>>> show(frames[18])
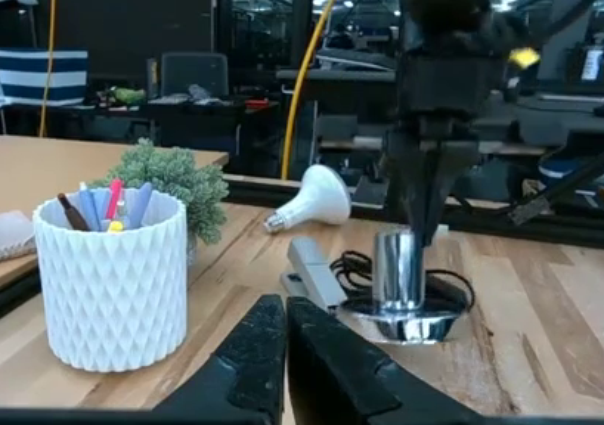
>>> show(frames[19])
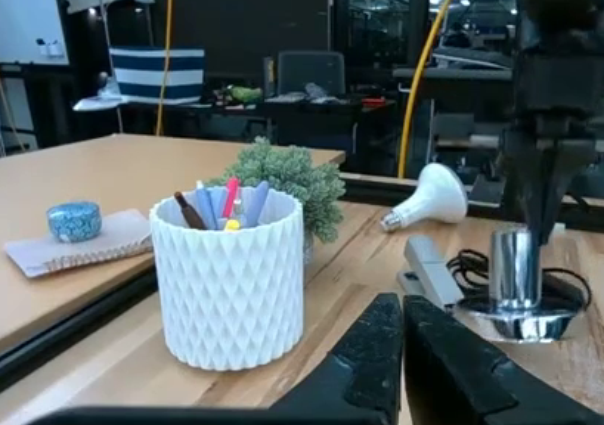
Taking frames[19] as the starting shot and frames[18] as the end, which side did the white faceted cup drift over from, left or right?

right

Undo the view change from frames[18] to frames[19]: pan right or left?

right

